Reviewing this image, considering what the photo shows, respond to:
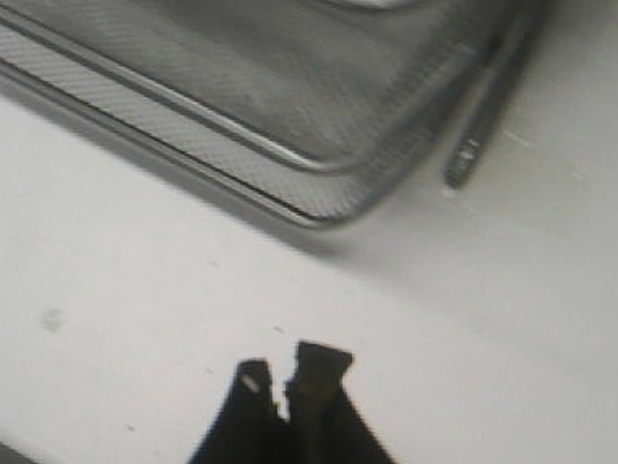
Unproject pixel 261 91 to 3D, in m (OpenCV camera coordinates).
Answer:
(-0.021, -0.063, 0.356)

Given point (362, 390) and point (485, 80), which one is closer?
point (362, 390)

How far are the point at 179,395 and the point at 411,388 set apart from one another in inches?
3.72

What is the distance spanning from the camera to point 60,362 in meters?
0.333

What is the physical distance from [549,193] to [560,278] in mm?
36

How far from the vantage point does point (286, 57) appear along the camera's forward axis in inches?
14.14

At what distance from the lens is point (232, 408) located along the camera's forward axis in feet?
0.317

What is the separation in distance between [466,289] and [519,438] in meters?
0.061

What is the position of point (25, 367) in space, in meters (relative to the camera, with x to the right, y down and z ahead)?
(-0.119, 0.057, 0.333)

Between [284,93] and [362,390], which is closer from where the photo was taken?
[362,390]

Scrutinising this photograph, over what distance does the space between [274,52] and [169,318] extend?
0.128 metres

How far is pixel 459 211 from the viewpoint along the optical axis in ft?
1.133

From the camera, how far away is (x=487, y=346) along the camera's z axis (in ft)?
1.088

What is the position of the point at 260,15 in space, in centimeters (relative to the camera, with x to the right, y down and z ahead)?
(-2.2, -10.0, 36.5)

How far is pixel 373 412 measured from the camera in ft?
1.072

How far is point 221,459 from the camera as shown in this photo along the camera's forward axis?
8.5 cm

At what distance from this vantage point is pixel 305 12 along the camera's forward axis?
36.5 cm

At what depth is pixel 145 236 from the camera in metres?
0.345

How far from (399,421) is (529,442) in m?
0.050

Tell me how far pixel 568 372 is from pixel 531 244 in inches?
2.10

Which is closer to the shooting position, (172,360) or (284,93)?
(172,360)
